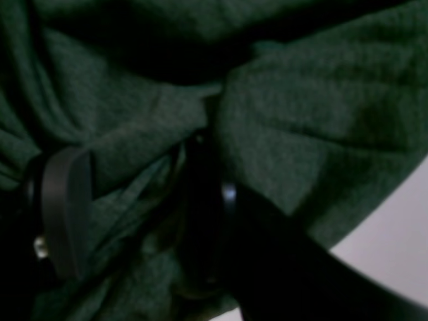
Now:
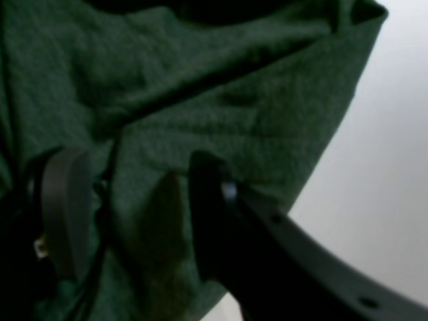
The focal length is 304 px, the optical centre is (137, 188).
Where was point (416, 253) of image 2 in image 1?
out of view
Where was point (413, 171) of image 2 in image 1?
out of view
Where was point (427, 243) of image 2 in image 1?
out of view
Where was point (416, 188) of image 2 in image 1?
out of view
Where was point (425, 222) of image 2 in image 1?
out of view
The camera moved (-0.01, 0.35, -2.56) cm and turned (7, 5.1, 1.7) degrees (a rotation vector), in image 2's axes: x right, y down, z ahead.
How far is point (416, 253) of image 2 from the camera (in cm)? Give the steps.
In image 1: out of view, so can't triangulate
Estimated depth ≈ 14.0 cm
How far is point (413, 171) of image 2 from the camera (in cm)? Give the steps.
In image 1: out of view, so can't triangulate
Estimated depth ≈ 14.0 cm
